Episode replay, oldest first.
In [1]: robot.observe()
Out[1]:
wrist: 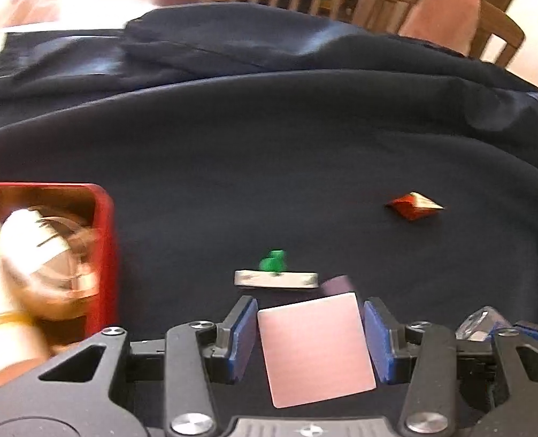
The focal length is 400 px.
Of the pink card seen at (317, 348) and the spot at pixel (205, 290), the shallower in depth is the pink card seen at (317, 348).
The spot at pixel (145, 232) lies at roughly 11.8in from the camera.
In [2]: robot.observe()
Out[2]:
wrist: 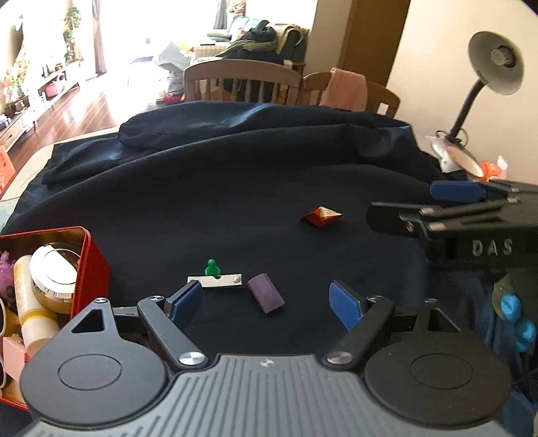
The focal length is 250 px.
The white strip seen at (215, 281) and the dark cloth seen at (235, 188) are 5.5in apart.
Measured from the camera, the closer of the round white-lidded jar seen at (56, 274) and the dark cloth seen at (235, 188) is the round white-lidded jar.
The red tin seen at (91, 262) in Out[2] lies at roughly 7.6in from the camera.
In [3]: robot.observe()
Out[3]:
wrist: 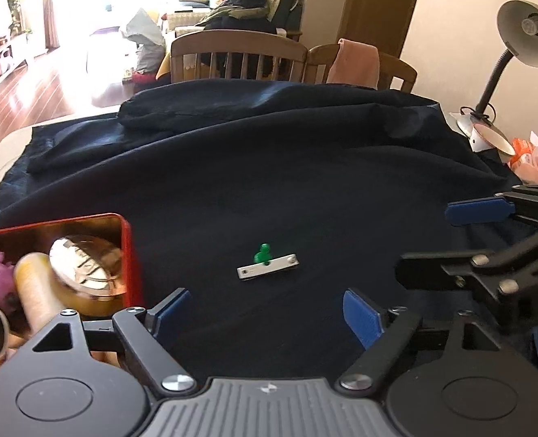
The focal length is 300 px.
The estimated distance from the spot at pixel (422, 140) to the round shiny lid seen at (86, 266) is 19.3in.
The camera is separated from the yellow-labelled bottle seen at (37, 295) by 6.9in.
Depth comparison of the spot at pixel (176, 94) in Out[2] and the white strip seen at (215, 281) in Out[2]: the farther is the spot at pixel (176, 94) in Out[2].
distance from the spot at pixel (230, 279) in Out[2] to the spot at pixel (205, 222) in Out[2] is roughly 3.5in
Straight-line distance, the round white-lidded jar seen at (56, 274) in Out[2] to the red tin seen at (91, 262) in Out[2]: 1.6in.
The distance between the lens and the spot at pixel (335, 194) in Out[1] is 14.2in.
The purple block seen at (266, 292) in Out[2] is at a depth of 9.2in.
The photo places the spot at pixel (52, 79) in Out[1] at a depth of 14.0in.
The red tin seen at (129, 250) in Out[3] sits 8.7in from the camera.
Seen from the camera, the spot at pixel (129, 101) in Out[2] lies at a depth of 92.2in.
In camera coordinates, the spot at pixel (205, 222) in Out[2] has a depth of 11.8in.
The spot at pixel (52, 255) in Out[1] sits 8.7in from the camera.
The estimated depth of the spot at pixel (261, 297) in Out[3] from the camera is 10.6in.
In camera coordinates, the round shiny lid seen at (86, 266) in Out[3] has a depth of 8.0in.
